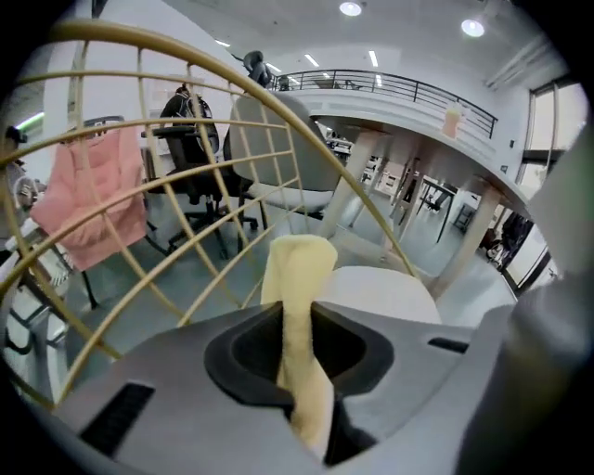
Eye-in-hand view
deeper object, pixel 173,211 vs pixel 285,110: Pixel 173,211.
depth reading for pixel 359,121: 223 mm.
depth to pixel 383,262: 358 mm.
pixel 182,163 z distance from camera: 463 mm.
